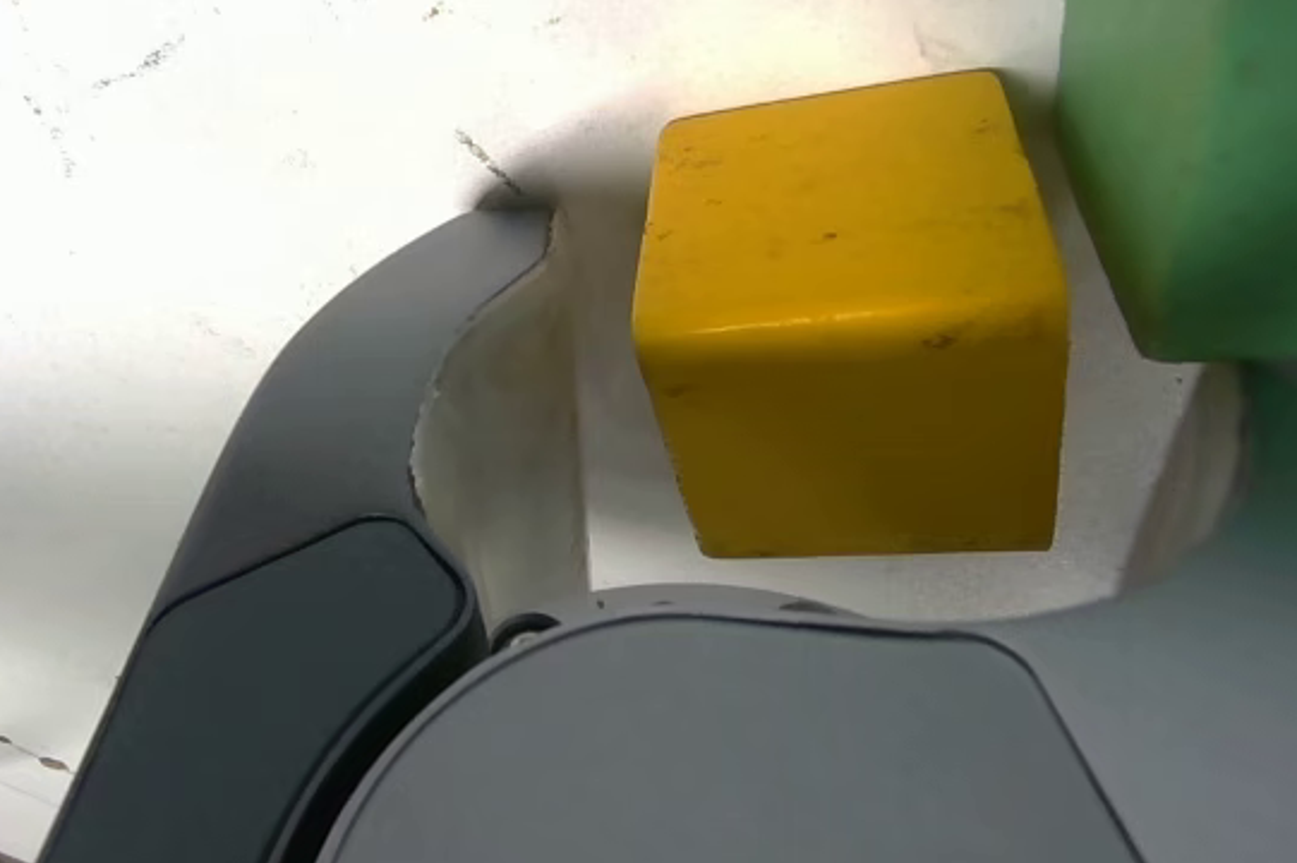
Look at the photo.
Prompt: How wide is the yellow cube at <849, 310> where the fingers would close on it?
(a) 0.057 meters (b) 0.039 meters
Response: (b)

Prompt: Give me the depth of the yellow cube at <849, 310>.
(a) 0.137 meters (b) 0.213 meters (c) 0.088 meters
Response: (c)

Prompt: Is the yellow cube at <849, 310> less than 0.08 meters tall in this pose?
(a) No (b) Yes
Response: (b)

